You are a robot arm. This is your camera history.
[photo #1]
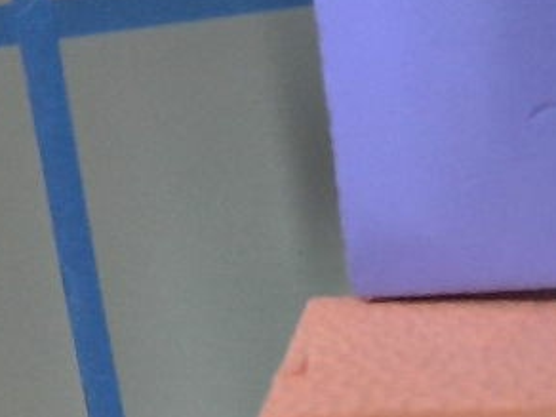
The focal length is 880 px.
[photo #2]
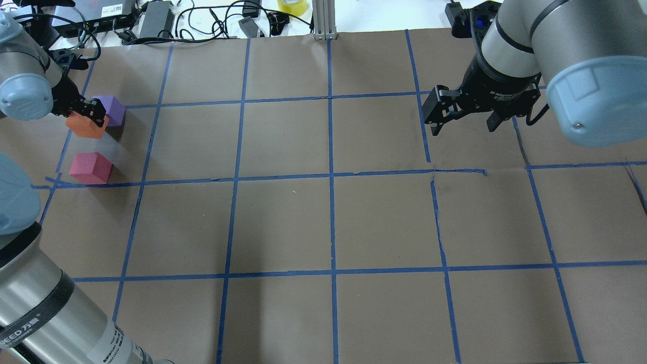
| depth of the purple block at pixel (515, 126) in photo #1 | 0.135 metres |
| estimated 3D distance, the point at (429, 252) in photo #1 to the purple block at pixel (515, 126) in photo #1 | 0.024 metres |
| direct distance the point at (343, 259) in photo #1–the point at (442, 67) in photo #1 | 0.080 metres |
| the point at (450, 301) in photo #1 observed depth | 0.145 metres |
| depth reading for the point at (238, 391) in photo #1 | 0.218 metres |
